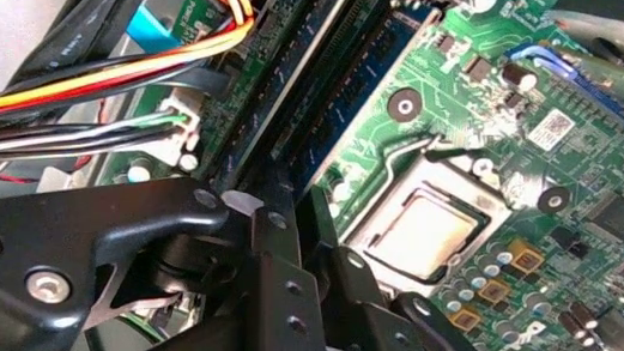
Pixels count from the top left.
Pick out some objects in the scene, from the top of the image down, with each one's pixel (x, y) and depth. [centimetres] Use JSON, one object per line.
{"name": "white cable connector", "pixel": [187, 102], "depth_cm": 14.3}
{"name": "white cable connector", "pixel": [169, 150], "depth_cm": 14.7}

